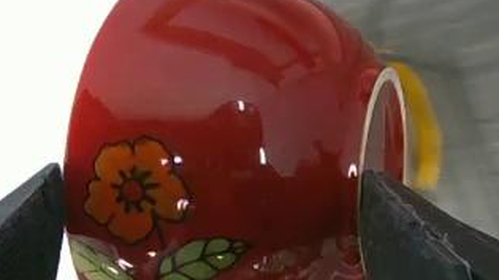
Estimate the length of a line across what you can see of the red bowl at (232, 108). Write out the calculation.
Real size: about 6.4 cm
Edge pixels: (69, 141), (359, 182)
Apparent size = sqrt((359 - 69)^2 + (182 - 141)^2) = 293 px
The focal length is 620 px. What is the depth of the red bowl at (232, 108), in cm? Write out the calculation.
Distance = focal length * real size / apparent size = 620 * 6.4 / 293 = 13.5 cm
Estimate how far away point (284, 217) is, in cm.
12.9
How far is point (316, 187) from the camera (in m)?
0.132
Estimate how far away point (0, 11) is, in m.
0.447
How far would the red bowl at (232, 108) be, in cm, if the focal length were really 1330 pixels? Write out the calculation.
Distance = focal length * real size / apparent size = 1330 * 6.4 / 293 = 29.1 cm
